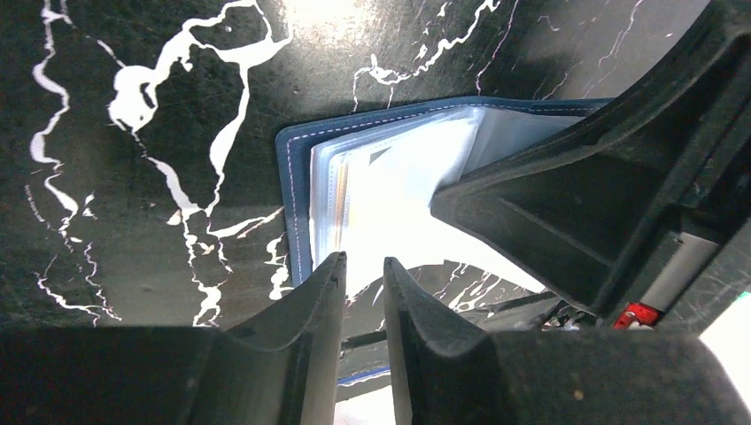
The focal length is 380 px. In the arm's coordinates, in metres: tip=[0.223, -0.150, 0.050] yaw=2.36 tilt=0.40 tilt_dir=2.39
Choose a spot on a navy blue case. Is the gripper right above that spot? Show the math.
Navy blue case: pixel (298, 137)
Where the gripper would land: (338, 213)
Gap right in the picture ≈ -0.010 m
Gap up in the picture ≈ 0.042 m
Picture right, in the arm's axes = (cos(yaw), sin(yaw)) = (cos(2.36), sin(2.36)) = (-0.710, 0.704)
Picture up, in the arm's axes = (-sin(yaw), cos(yaw)) = (-0.704, -0.710)
Move = gap right · picture right + gap up · picture up = -0.010 · (-0.710, 0.704) + 0.042 · (-0.704, -0.710) = (-0.022, -0.037) m
New position = tip + move = (0.223, -0.150) + (-0.022, -0.037) = (0.201, -0.187) m
Length of the move = √((-0.022)² + (-0.037)²) = 0.043 m
Lined up (within 0.02 m)? 0.043 ≥ 0.02, so no
